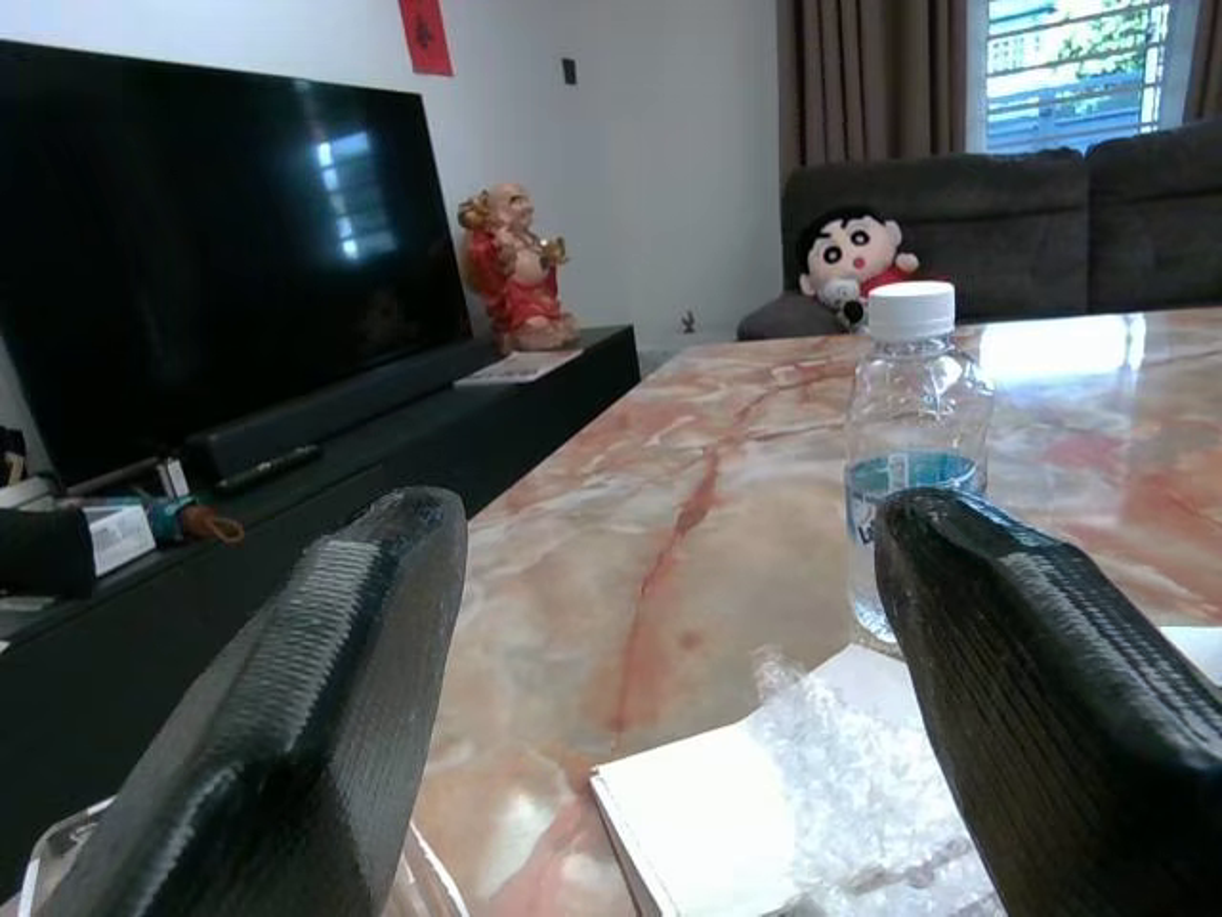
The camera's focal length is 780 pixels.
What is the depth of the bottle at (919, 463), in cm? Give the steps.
Actual size ≈ 4.8 cm
Endpoints: (847, 461), (986, 465)
Apparent size = √((986 − 847)² + (465 − 461)²) = 139 px
Depth = focal length × actual size / apparent size = 780 × 4.8 / 139 = 26.9 cm
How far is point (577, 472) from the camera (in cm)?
55.2
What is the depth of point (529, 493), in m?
0.527
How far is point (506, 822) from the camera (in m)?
0.240
